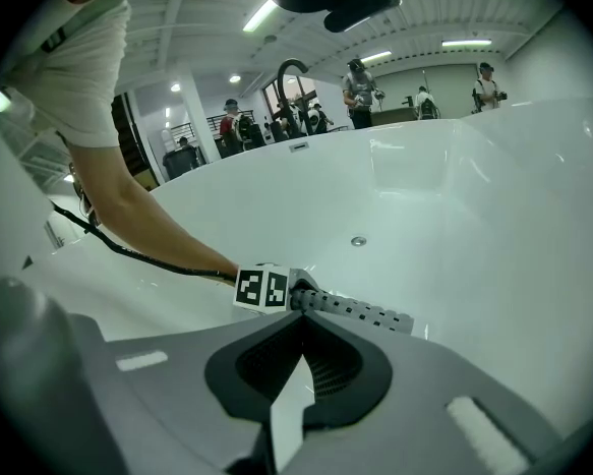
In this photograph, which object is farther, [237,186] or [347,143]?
[347,143]

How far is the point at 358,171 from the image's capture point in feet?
2.79

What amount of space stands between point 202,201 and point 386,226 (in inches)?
28.98

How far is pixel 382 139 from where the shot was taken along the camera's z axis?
799 millimetres

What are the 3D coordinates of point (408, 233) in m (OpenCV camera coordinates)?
(0.482, -0.017, 0.566)

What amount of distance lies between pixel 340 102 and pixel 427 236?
6366 mm

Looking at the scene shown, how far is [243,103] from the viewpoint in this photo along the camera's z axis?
21.108ft

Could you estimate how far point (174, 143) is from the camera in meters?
2.63

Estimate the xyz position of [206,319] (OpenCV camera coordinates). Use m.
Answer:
(-0.274, 0.250, 0.399)

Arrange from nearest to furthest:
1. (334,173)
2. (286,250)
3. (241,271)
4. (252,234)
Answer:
(241,271)
(252,234)
(286,250)
(334,173)

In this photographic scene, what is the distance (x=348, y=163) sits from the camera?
0.77m

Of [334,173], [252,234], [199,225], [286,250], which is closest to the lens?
[199,225]

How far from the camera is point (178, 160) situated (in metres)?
2.02

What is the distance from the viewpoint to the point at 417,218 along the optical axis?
61.7 cm

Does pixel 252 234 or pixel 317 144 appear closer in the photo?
pixel 252 234

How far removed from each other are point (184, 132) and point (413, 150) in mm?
9416

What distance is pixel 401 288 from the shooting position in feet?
1.32

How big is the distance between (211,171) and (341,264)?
0.54 meters

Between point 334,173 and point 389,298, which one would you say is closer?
point 389,298

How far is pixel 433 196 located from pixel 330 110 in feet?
20.46

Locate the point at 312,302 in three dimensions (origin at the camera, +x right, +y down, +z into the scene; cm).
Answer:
(3.5, 14.3, 31.8)

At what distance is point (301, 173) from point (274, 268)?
1.469 feet

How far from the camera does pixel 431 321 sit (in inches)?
11.14
